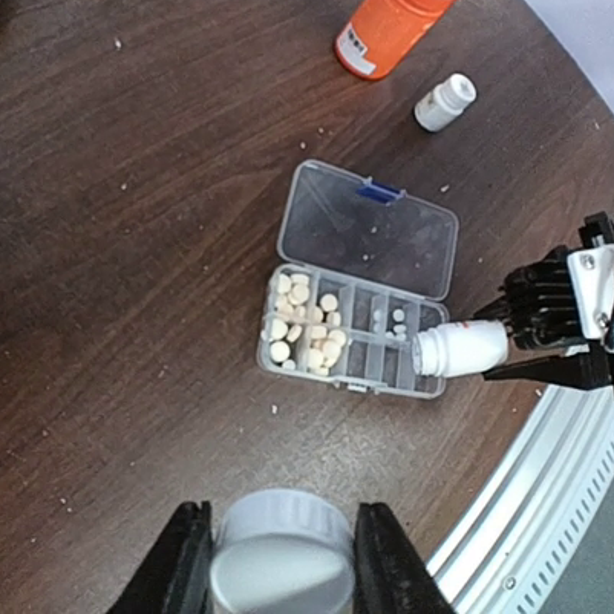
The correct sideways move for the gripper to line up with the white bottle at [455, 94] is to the right.
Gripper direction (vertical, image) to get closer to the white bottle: up.
